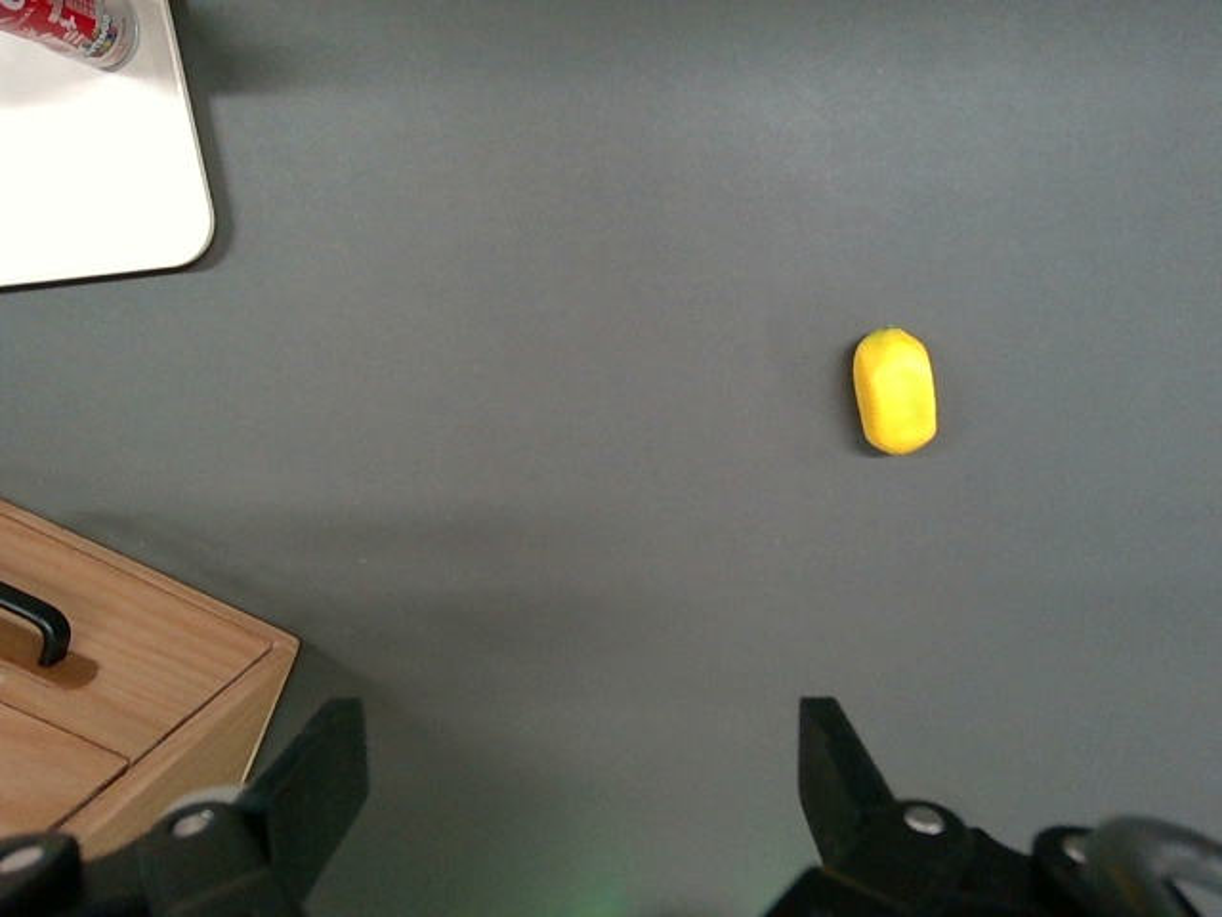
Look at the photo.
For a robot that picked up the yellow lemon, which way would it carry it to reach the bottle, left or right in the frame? left
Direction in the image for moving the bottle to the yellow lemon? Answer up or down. down
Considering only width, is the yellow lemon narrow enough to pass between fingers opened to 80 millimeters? yep
